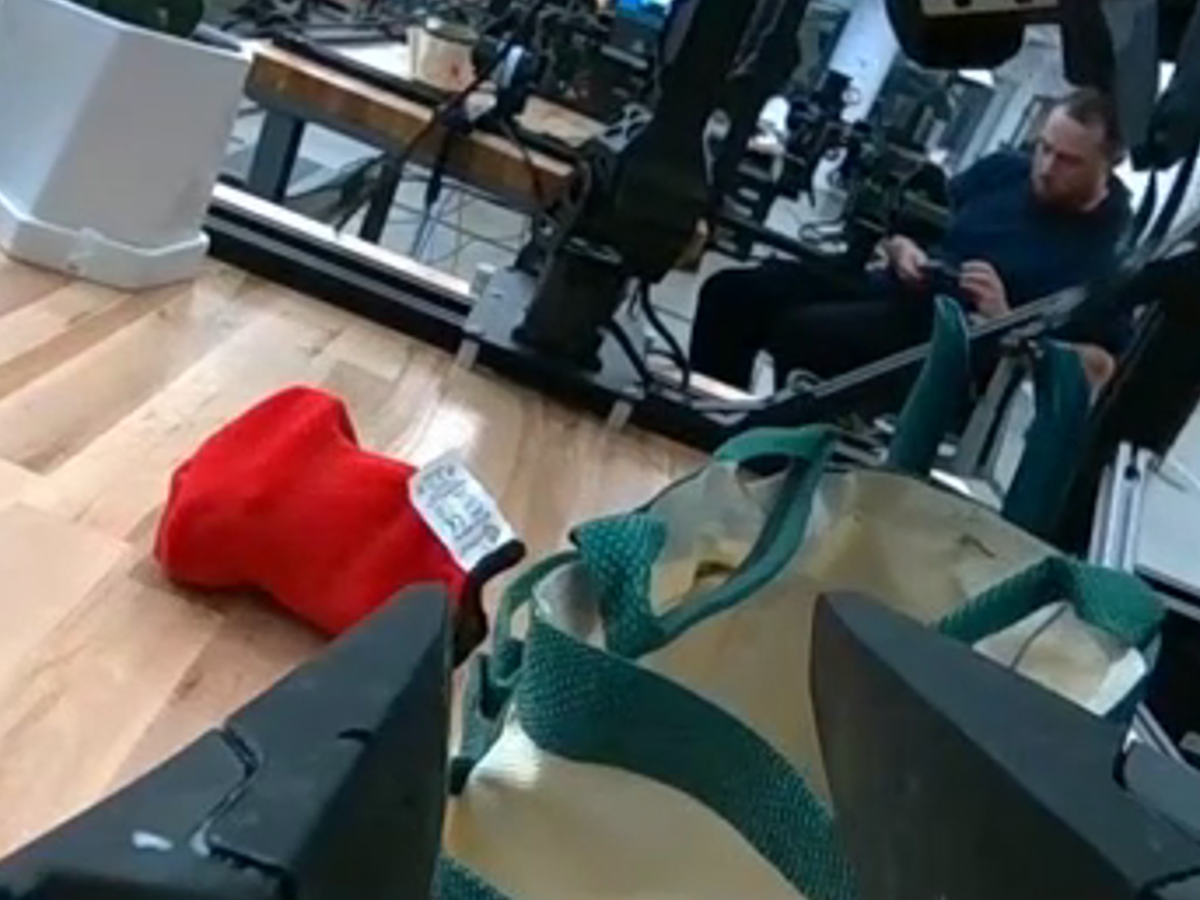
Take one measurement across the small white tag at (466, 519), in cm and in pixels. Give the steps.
Real size ≈ 3.7 cm
Edge pixels: (427, 467), (490, 551)
Size in the image = √((490 - 427)² + (551 - 467)²) = 105 px
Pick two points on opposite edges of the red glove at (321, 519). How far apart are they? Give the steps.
Real size ≈ 7.1 cm
Edge pixels: (292, 609), (352, 430)
Size in the image = √((352 - 292)² + (609 - 430)²) = 189 px
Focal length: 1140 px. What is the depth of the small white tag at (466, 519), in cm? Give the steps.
Distance = focal length × real size / size in the image = 1140 × 3.7 / 105 = 40.2 cm
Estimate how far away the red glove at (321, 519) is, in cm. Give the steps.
Distance = focal length × real size / size in the image = 1140 × 7.1 / 189 = 42.8 cm
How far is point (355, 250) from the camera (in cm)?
82.1
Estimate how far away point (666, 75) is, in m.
0.681
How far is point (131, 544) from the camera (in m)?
0.424
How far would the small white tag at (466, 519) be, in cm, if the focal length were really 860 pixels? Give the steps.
Distance = focal length × real size / size in the image = 860 × 3.7 / 105 = 30.3 cm
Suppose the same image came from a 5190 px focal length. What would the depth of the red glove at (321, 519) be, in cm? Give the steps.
Distance = focal length × real size / size in the image = 5190 × 7.1 / 189 = 195.0 cm
